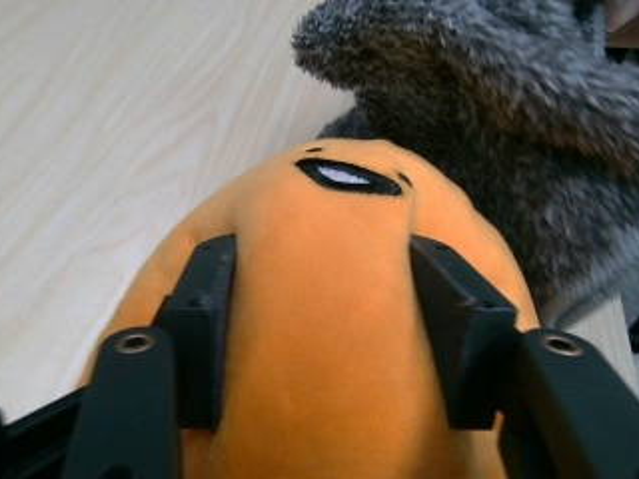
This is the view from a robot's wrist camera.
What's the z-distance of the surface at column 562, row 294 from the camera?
14.6 centimeters
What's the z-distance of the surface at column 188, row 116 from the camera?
27.1 centimeters
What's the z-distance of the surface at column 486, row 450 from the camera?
8.4 centimeters
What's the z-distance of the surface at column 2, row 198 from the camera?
21.5 centimeters
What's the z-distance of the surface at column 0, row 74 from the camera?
27.7 centimeters
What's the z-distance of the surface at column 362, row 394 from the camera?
8.0 centimeters
